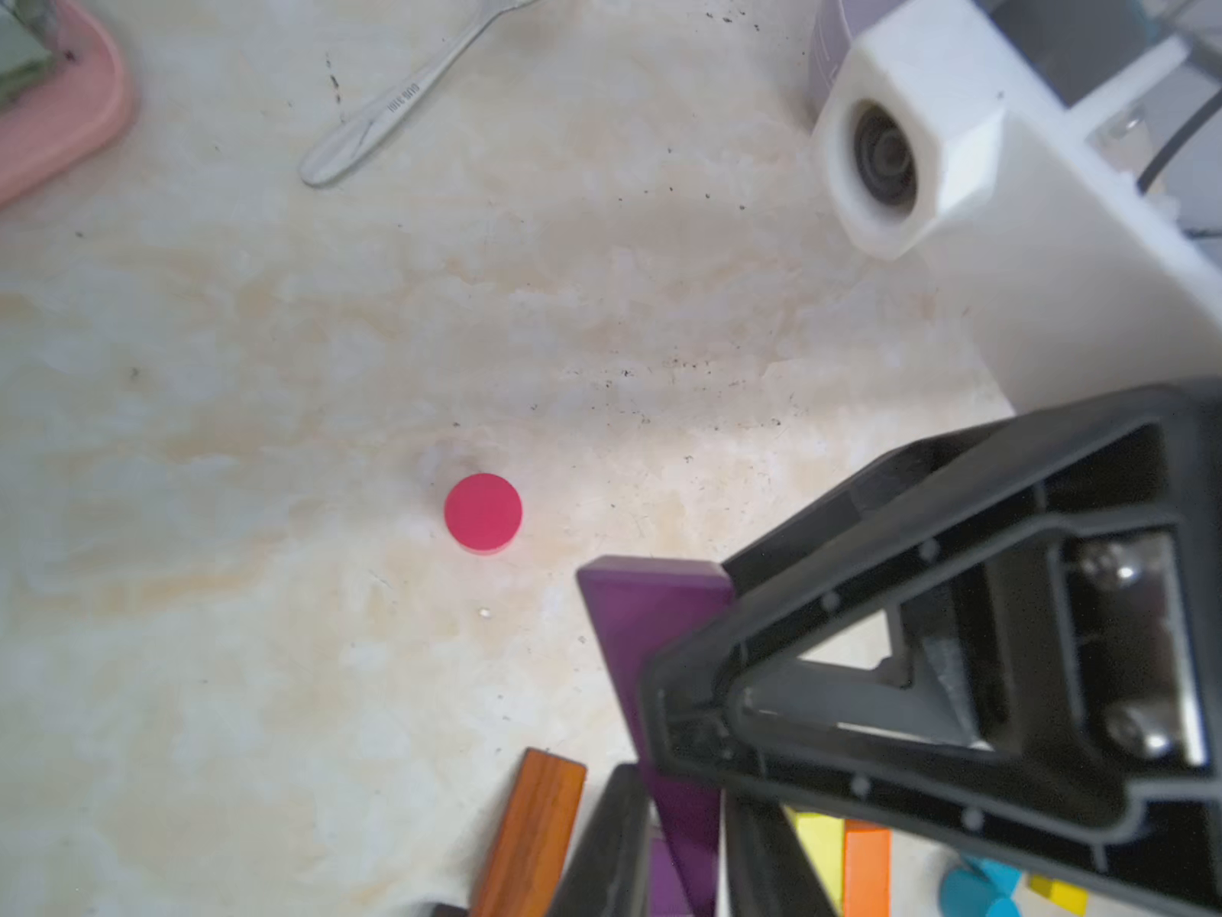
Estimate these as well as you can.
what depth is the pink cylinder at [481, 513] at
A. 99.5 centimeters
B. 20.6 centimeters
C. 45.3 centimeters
B. 20.6 centimeters
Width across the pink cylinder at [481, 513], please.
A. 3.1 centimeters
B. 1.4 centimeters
A. 3.1 centimeters
